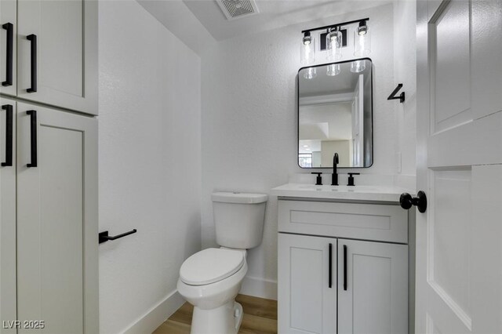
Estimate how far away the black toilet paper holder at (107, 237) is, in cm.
115.2
